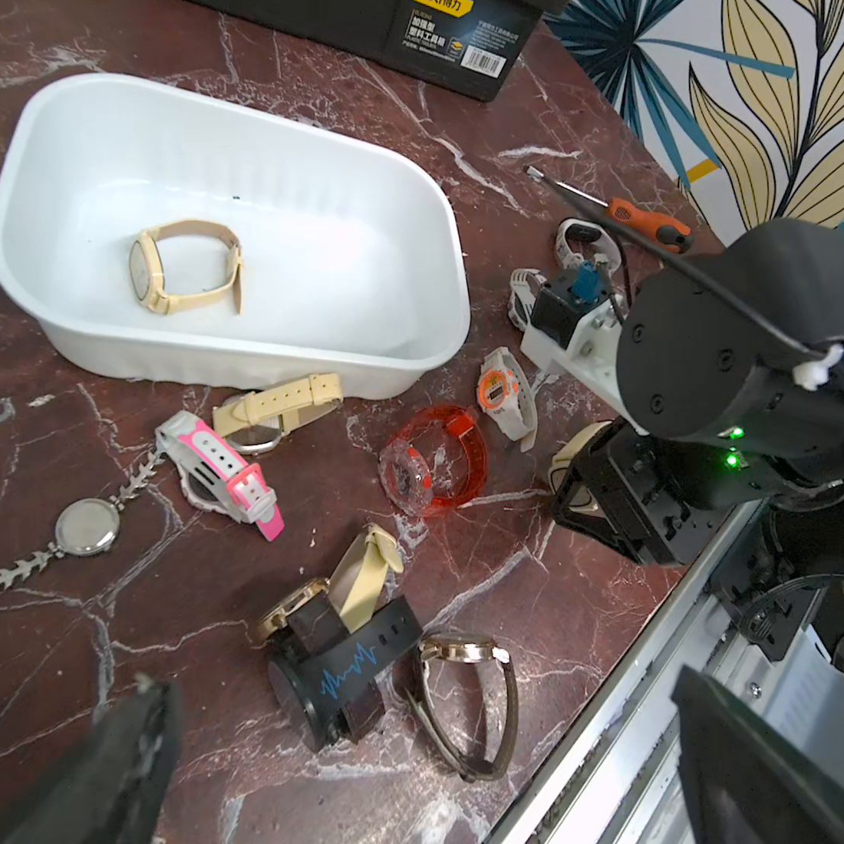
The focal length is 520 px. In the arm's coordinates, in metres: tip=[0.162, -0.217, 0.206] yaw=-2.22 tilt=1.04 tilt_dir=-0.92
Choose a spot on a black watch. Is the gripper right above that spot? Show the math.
Black watch: pixel (344, 664)
Where the gripper would land: (260, 707)
Gap right in the image ≈ 0.023 m
Gap up in the image ≈ 0.014 m
Image right, in the arm's axes = (cos(yaw), sin(yaw)) = (cos(-2.22), sin(-2.22)) = (-0.605, -0.797)
Image up, in the arm's axes = (-sin(yaw), cos(yaw)) = (0.797, -0.605)
Move = gap right × image right + gap up × image up = 0.023 × (-0.605, -0.797) + 0.014 × (0.797, -0.605) = (-0.003, -0.027) m
Goal = tip + move = (0.162, -0.217) + (-0.003, -0.027) = (0.159, -0.244) m
Distance to move = √((-0.003)² + (-0.027)²) = 0.027 m
Lined up (within 0.02 m)? 0.027 ≥ 0.02, so no
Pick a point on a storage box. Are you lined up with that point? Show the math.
Storage box: pixel (329, 266)
Where the gripper would land: (260, 707)
Gap right in the image ≈ 0.008 m
Gap up in the image ≈ 0.264 m
Image right, in the arm's axes = (cos(yaw), sin(yaw)) = (cos(-2.22), sin(-2.22)) = (-0.605, -0.797)
Image up, in the arm's axes = (-sin(yaw), cos(yaw)) = (0.797, -0.605)
Move = gap right × image right + gap up × image up = 0.008 × (-0.605, -0.797) + 0.264 × (0.797, -0.605) = (0.206, -0.166) m
Goal = tip + move = (0.162, -0.217) + (0.206, -0.166) = (0.368, -0.383) m
Distance to move = √(0.206² + (-0.166)²) = 0.265 m
Lined up (within 0.02 m)? 0.265 ≥ 0.02, so no
